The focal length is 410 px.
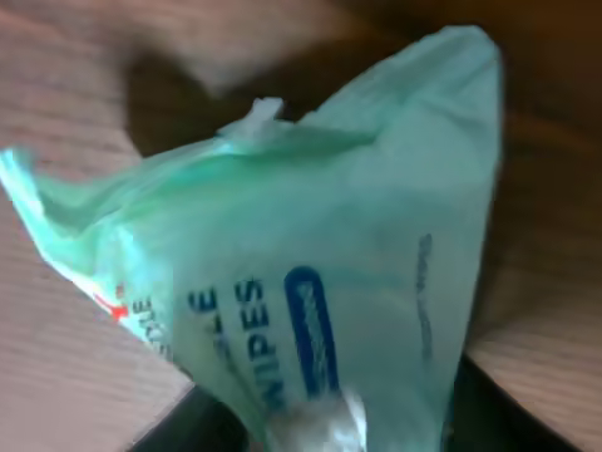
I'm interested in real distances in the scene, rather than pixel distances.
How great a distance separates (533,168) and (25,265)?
0.119m

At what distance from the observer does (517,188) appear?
75 millimetres

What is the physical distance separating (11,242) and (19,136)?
29 mm

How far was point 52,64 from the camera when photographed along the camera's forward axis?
0.081 m

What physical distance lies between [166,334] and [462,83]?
62 millimetres

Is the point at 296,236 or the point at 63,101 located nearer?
the point at 296,236

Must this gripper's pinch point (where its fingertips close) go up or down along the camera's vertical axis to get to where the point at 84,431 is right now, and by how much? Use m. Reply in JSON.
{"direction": "down", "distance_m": 0.032}

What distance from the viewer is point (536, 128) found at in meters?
0.070

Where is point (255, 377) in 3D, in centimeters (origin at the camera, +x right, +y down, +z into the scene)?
(-0.7, 2.4, 6.5)

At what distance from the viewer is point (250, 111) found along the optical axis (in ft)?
0.255

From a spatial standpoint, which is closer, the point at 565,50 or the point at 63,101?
the point at 565,50

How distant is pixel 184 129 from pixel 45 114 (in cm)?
3.0

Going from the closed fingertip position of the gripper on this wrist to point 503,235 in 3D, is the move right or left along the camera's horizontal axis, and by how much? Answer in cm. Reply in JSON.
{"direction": "right", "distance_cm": 3.5}

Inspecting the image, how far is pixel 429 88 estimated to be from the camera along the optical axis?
0.210ft

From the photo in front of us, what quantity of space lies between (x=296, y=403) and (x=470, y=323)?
1.86 inches

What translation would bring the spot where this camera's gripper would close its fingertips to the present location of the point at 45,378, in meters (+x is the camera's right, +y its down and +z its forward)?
(-0.082, 0.011, 0.031)

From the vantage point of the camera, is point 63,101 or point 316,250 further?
point 63,101

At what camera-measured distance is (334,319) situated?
0.211ft

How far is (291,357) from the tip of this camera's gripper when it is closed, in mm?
35

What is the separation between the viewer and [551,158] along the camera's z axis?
72 millimetres

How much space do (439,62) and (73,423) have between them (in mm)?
148

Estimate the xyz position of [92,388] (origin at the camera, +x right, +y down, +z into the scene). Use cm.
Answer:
(-6.2, 4.8, 12.5)

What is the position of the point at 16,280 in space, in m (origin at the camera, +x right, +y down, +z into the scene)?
(-0.073, 0.014, 0.109)

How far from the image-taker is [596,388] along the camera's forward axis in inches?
3.66

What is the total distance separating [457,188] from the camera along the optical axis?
65 mm
